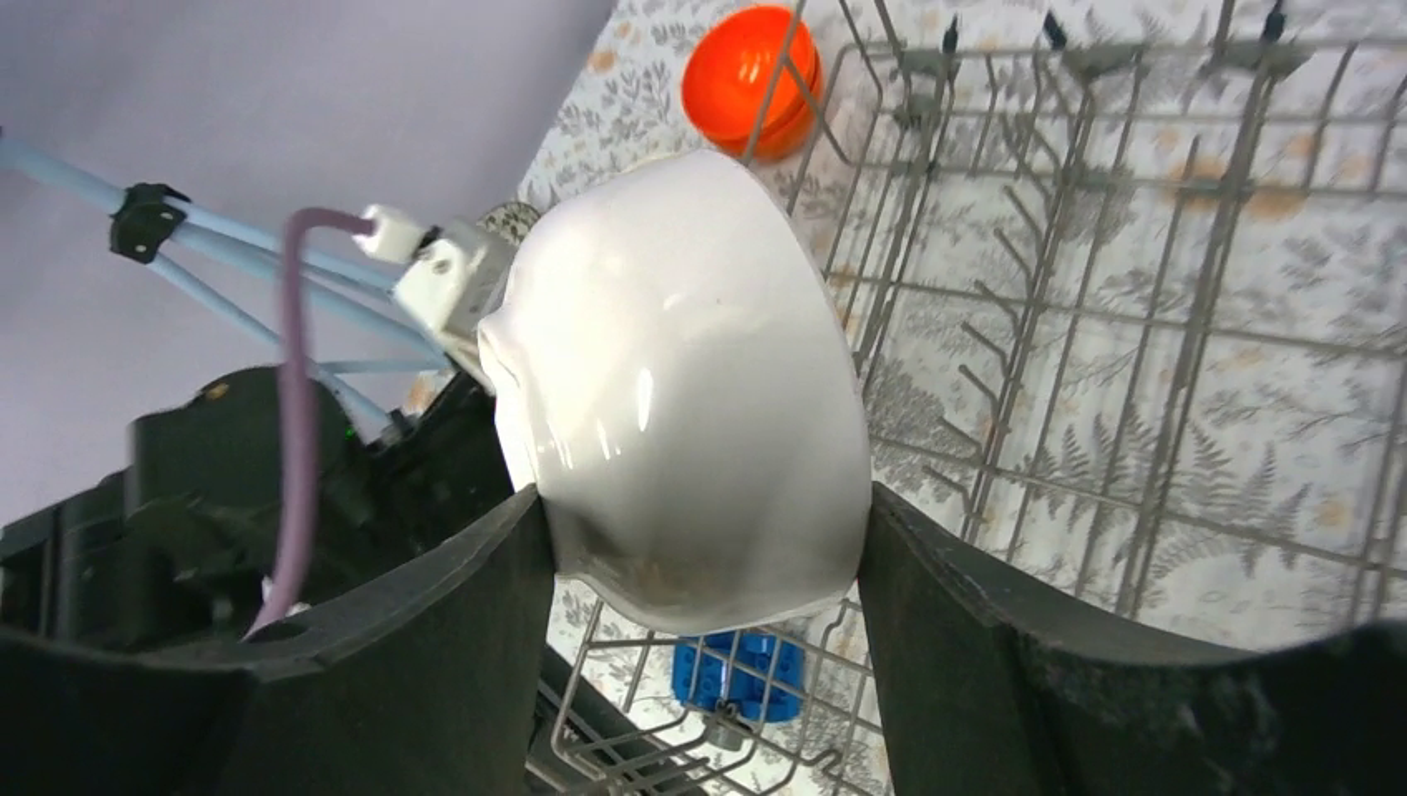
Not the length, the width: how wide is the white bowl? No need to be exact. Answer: 0.07 m
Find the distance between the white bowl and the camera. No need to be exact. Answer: 0.12 m
